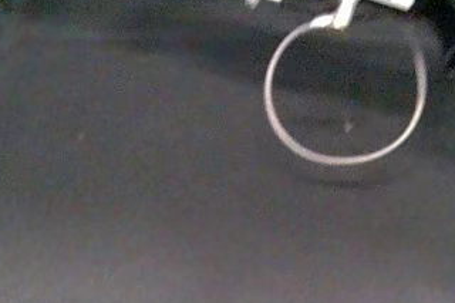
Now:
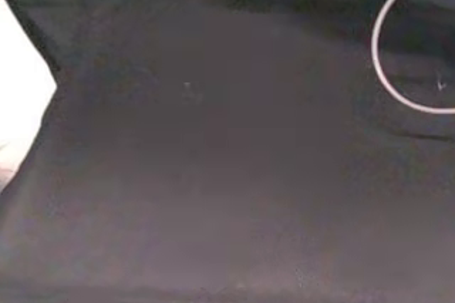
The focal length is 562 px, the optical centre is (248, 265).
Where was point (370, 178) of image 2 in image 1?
[276, 232]
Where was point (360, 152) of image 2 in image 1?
[265, 204]
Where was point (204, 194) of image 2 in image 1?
[96, 260]
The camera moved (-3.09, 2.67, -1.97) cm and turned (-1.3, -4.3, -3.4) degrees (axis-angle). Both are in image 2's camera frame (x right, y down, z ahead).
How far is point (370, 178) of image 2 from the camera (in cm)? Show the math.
In image 1: (276, 232)
Lens distortion: small
Corrected for the turn = (276, 232) rotated by (1.3, 4.3, 3.4) degrees = (321, 222)
Parallax in x = 321 - 370 = -49 px
Pixels from centre = 321 - 248 = 73 px
Depth = (focal length * move right - pixels from centre * move ahead) / parallax = (562 * (-3.09) - 73 * (-1.97)) / (-49) = (-1736.58 - (-143.81)) / (-49) = -1592.77 / (-49) = 32.5 cm
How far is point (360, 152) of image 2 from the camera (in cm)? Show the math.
In image 1: (265, 204)
Lens distortion: small
Corrected for the turn = (265, 204) rotated by (1.3, 4.3, 3.4) degrees = (311, 193)
Parallax in x = 311 - 360 = -49 px
Pixels from centre = 311 - 248 = 63 px
Depth = (focal length * move right - pixels from centre * move ahead) / parallax = (562 * (-3.09) - 63 * (-1.97)) / (-49) = (-1736.58 - (-124.11)) / (-49) = -1612.47 / (-49) = 32.9 cm
